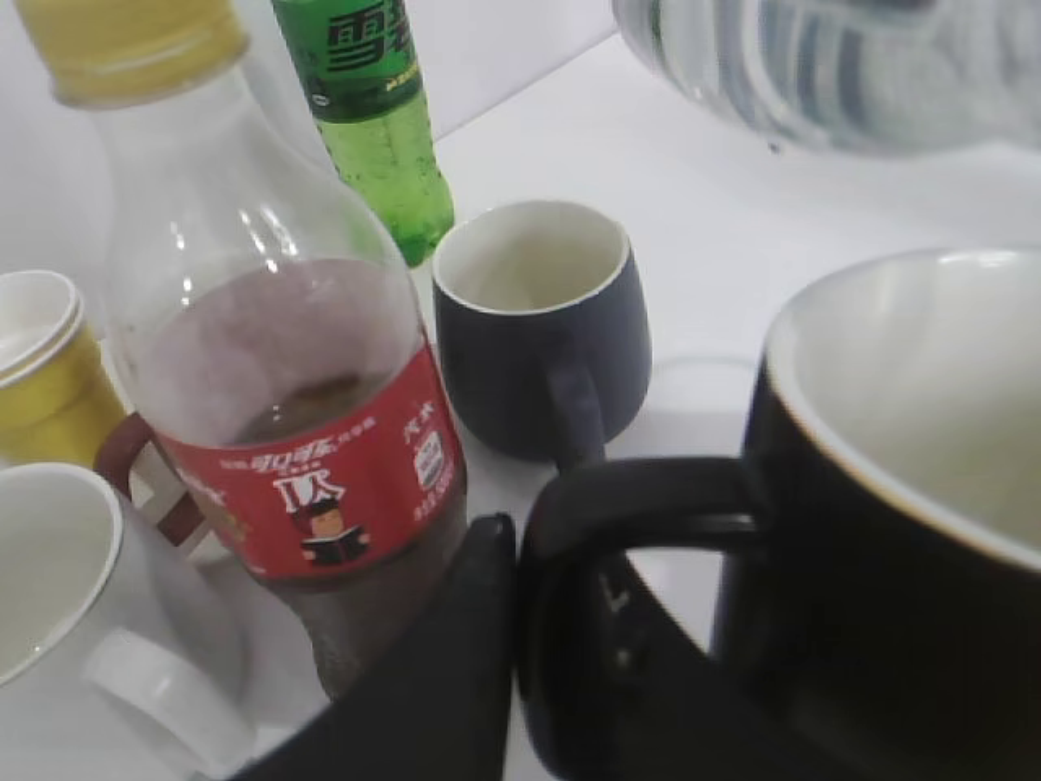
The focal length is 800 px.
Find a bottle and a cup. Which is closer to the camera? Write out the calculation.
Bottle: pixel (272, 353), depth ≈ 14.8 cm
Cup: pixel (544, 334), depth ≈ 28.6 cm
Depths: 14.8 < 28.6
Closer to the camera: bottle
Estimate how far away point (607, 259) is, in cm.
31.8
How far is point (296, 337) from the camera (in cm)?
14.9
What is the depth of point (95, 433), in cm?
34.7
